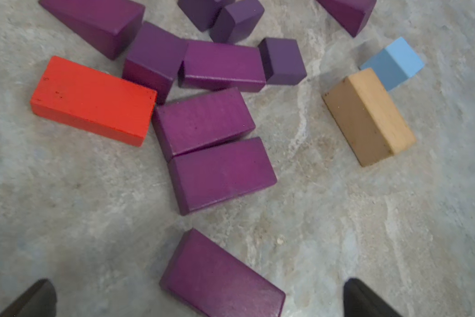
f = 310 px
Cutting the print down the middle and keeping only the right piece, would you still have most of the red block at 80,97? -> no
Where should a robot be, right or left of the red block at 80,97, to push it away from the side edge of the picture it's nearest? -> left
